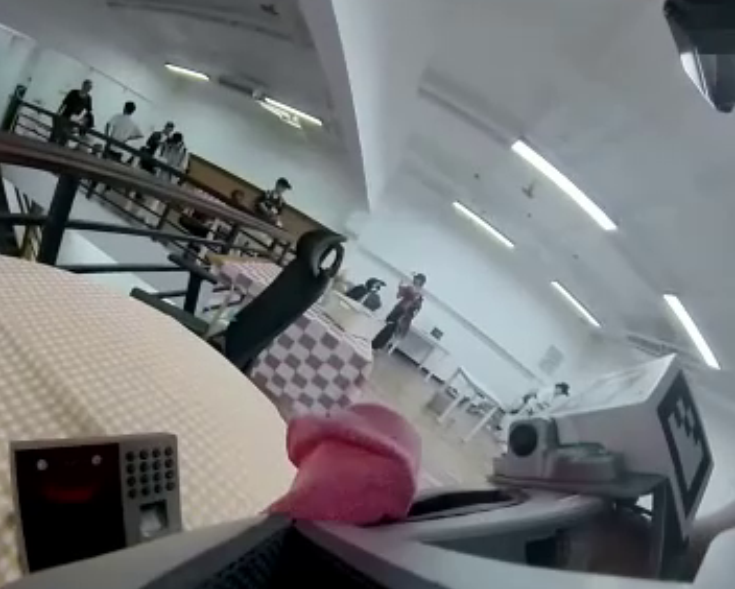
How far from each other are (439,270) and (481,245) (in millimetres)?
1153

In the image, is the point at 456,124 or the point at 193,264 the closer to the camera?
the point at 193,264

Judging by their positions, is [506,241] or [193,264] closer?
[193,264]

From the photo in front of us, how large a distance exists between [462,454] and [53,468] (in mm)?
4756

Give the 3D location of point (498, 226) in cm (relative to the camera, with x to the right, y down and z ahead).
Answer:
(300.2, -159.7, 740.8)

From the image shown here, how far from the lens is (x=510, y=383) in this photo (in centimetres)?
763.6

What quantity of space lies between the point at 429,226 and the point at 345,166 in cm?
231.7

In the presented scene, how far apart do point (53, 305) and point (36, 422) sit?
331mm

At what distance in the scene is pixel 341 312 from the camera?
2.026 metres

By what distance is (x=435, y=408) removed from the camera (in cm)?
540.0

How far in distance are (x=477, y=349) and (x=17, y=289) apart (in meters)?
8.116

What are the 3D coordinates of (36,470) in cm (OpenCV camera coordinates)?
(-27.1, 13.7, 14.1)

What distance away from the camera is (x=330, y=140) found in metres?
7.012

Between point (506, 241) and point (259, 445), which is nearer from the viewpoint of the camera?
point (259, 445)

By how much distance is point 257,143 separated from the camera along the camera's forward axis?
23.034ft

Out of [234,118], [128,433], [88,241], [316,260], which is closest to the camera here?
[128,433]

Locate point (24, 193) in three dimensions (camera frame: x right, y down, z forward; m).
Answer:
(-5.675, -2.195, 3.482)

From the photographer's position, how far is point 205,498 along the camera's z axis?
34.4 centimetres

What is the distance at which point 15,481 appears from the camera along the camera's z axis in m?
0.122

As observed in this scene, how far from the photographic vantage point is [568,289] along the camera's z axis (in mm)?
7529

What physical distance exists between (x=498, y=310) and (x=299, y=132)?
6.116 m

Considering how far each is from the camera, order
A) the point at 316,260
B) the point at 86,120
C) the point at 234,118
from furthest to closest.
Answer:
the point at 234,118, the point at 86,120, the point at 316,260

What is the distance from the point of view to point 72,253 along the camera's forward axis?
2.766 m
